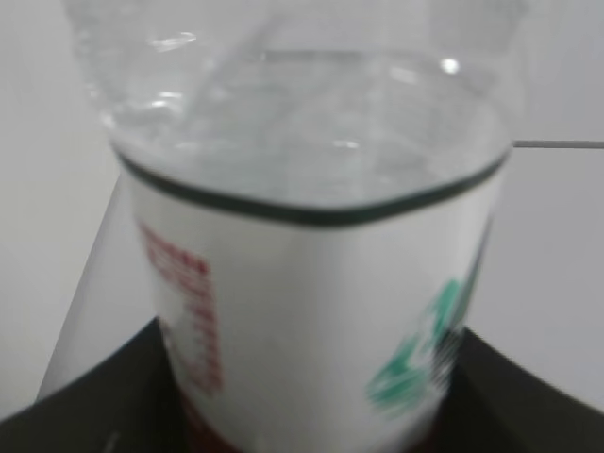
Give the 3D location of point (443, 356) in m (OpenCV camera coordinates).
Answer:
(0.025, 0.026, 0.083)

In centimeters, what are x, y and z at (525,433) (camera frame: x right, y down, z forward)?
(2.8, 2.8, 5.8)

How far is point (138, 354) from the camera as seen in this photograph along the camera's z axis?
0.083 metres

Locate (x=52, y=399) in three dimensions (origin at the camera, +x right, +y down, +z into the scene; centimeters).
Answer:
(-3.8, 2.8, 7.0)

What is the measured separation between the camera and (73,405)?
6.8 centimetres

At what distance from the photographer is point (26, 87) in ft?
0.903

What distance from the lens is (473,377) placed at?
0.243ft

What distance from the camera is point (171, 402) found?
83mm

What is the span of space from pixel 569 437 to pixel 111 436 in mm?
57

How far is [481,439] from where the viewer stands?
62 millimetres

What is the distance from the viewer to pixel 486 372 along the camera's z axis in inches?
2.98

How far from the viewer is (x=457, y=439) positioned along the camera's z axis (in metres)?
0.072

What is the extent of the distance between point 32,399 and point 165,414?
10.49 inches

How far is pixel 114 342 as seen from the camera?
14.34 inches
